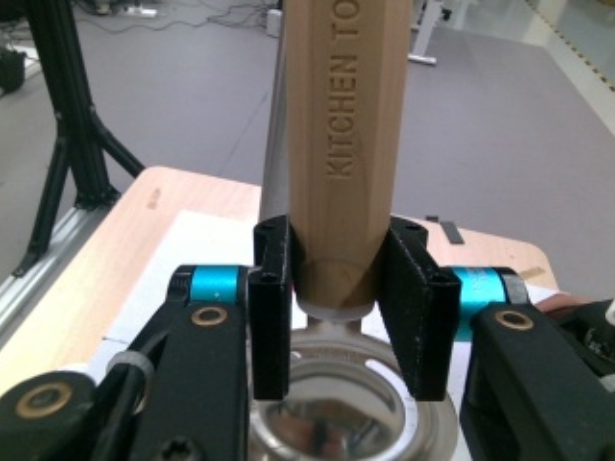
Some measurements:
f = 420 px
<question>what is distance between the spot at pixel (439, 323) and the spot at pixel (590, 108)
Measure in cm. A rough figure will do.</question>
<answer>331 centimetres.</answer>
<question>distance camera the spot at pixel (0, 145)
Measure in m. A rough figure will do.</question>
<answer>1.54 metres.</answer>
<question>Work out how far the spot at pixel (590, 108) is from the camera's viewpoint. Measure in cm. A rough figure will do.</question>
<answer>272 centimetres.</answer>
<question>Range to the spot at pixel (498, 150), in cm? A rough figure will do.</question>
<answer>211 centimetres.</answer>
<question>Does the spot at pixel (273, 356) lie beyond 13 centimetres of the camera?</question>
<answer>Nope.</answer>
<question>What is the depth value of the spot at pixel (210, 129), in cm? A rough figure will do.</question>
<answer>186 centimetres.</answer>
